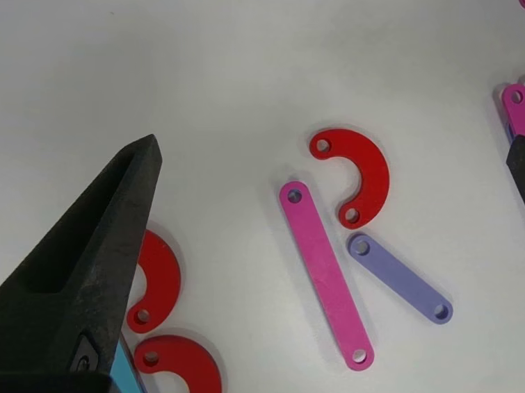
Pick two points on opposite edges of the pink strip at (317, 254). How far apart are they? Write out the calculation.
True size ≈ 13.2 cm
Edges: (288, 182), (363, 368)
Apparent size = √((363 − 288)² + (368 − 182)²) = 201 px
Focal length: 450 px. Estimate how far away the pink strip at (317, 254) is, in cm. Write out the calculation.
Depth = focal length × true size ÷ apparent size = 450 × 13.2 ÷ 201 = 29.6 cm
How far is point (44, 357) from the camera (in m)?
0.065
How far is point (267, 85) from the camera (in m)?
0.304
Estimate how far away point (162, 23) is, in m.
0.298
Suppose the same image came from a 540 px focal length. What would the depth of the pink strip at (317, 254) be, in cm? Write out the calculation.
Depth = focal length × true size ÷ apparent size = 540 × 13.2 ÷ 201 = 35.5 cm
